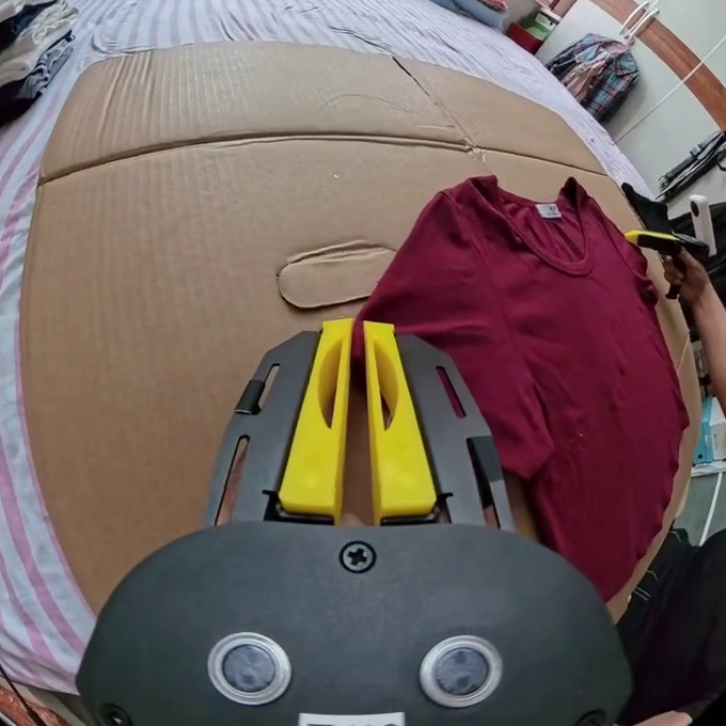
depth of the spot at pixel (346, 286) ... 26.6 cm
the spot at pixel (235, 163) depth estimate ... 25.4 cm
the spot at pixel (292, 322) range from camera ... 24.1 cm
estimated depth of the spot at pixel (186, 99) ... 24.7 cm
